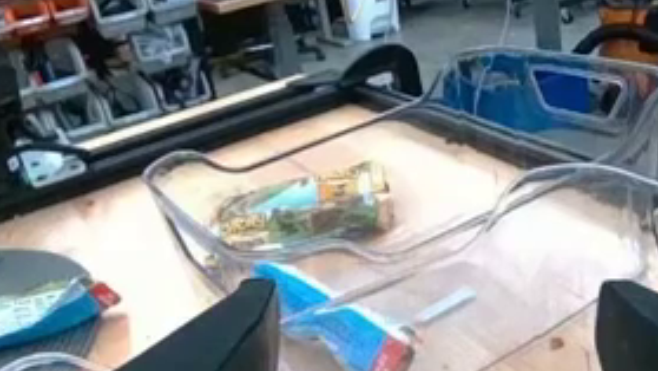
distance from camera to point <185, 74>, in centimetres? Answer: 230.6 cm
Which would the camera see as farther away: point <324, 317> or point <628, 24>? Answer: point <628, 24>
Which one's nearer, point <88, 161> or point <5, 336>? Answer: point <5, 336>
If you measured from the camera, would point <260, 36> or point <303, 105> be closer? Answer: point <303, 105>
